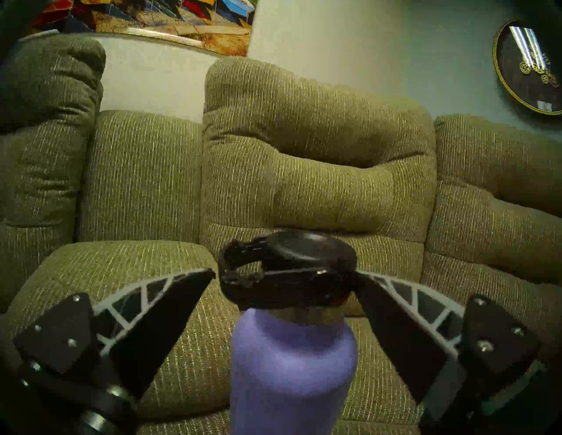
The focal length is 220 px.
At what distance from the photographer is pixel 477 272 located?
0.483 metres

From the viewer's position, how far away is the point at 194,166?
23.34 inches

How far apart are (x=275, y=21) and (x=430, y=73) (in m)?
1.058

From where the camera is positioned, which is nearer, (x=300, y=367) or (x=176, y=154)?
(x=300, y=367)

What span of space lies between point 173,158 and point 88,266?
0.363 m

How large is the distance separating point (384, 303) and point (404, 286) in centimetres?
1.1

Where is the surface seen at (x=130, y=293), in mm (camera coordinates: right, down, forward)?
(-53, 29, 70)

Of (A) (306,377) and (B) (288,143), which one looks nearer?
(A) (306,377)

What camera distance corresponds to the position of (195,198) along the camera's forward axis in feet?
1.938

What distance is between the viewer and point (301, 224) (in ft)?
1.838

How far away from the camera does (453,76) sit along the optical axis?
3.450 feet

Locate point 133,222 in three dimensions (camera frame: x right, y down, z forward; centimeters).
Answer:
(-35.6, 2.3, 49.5)

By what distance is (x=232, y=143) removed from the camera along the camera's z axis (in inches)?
20.78

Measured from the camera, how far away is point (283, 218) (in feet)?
1.809

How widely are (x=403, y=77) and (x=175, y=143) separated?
1.565 metres

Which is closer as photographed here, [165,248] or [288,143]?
[165,248]

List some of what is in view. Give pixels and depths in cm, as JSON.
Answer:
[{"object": "black loop lid", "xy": [289, 264], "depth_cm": 8.5}, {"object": "lavender flask", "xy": [292, 371], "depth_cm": 8.7}]

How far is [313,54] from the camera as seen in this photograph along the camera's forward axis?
100.2 centimetres
